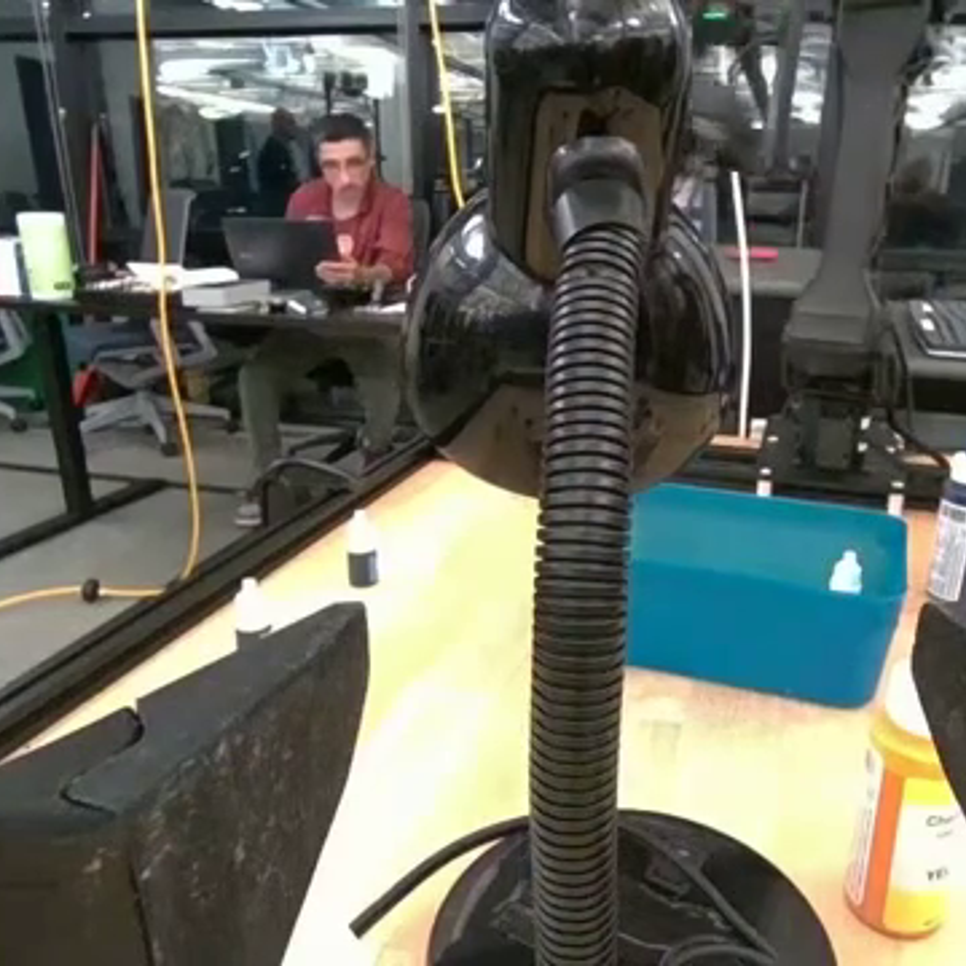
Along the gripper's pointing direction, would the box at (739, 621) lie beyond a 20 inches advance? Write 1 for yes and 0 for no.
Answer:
0
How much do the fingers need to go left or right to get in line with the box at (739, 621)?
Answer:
7.5 centimetres right
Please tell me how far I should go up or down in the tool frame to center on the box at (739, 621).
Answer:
16.0 centimetres down
